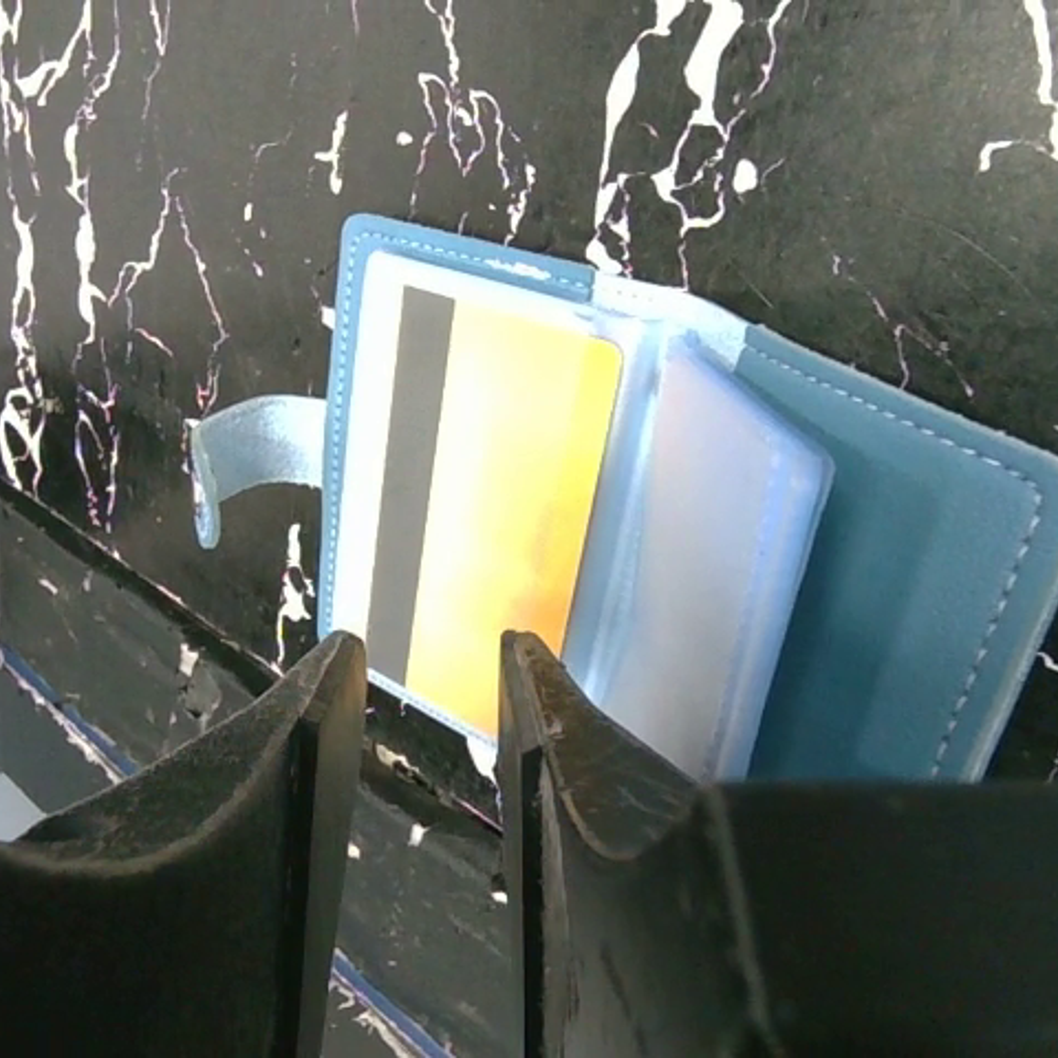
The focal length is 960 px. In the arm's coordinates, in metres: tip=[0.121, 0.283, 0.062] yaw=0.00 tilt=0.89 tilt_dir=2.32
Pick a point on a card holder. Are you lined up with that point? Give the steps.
Card holder: at (891, 527)
Spot straight below the gripper: (563, 591)
Gap right in the picture ~ 0.055 m
Gap up in the picture ~ 0.021 m
Picture right, in the arm's axes = (cos(yaw), sin(yaw)) = (cos(0.00), sin(0.00)) = (1.000, 0.000)
Picture up, in the arm's axes = (-sin(yaw), cos(yaw)) = (0.000, 1.000)
Move = gap right * picture right + gap up * picture up = 0.055 * (1.000, 0.000) + 0.021 * (0.000, 1.000) = (0.055, 0.021) m
New position = tip + move = (0.121, 0.283) + (0.055, 0.021) = (0.176, 0.304) m
Distance to move = sqrt(0.055**2 + 0.021**2) = 0.059 m
Lined up (within 0.02 m)? 0.059 >= 0.02, so no
